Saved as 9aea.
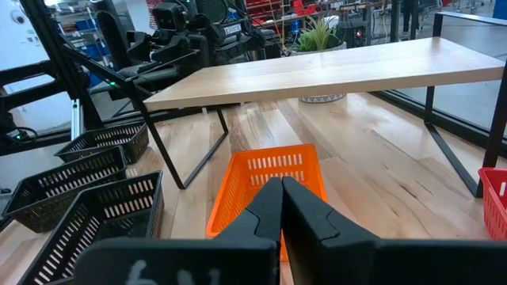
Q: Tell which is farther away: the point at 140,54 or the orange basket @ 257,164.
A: The point at 140,54.
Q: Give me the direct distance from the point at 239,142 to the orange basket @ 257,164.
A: 16.9 centimeters.
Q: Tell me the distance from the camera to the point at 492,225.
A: 23.7 centimeters.
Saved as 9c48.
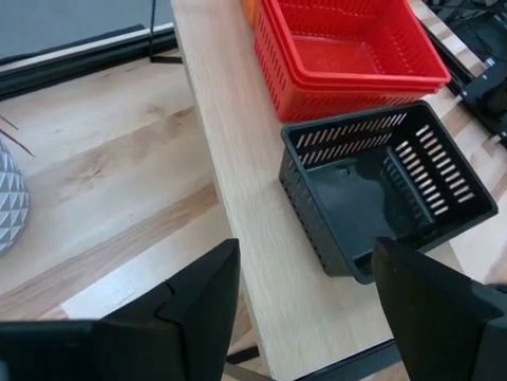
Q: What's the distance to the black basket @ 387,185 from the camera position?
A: 30.6 centimeters.
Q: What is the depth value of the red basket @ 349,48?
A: 36.0 centimeters.
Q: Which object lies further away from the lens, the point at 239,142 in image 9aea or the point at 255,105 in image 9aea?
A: The point at 255,105 in image 9aea.
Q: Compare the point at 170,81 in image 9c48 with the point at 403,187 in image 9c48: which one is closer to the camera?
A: The point at 403,187 in image 9c48.
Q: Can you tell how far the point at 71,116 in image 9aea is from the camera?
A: 72.1 centimeters.
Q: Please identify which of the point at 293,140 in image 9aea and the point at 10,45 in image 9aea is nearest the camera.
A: The point at 293,140 in image 9aea.
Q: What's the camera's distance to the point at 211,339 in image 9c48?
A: 7.6 centimeters.
